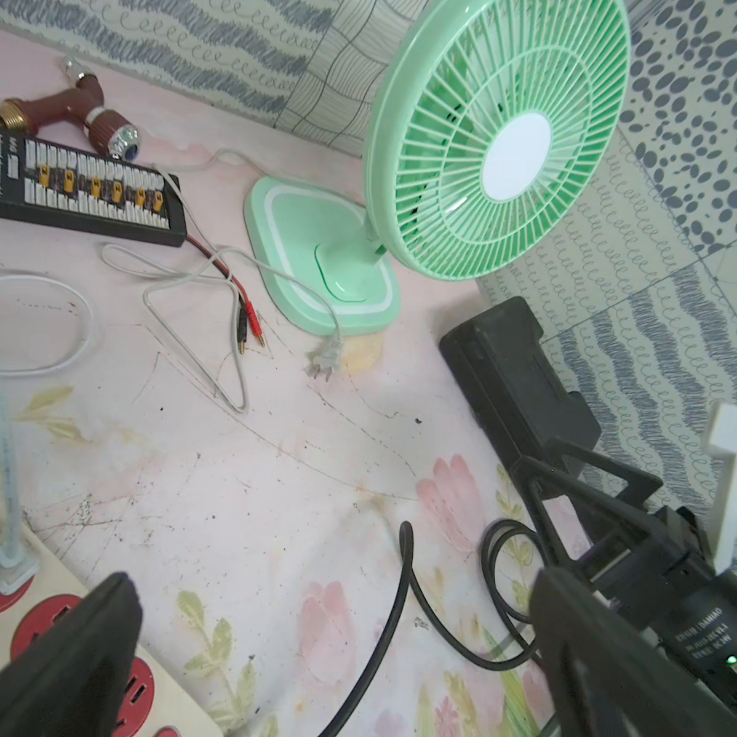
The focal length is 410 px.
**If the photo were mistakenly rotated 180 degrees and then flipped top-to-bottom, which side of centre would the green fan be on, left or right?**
Left.

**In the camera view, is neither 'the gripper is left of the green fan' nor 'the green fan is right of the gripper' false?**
Yes.

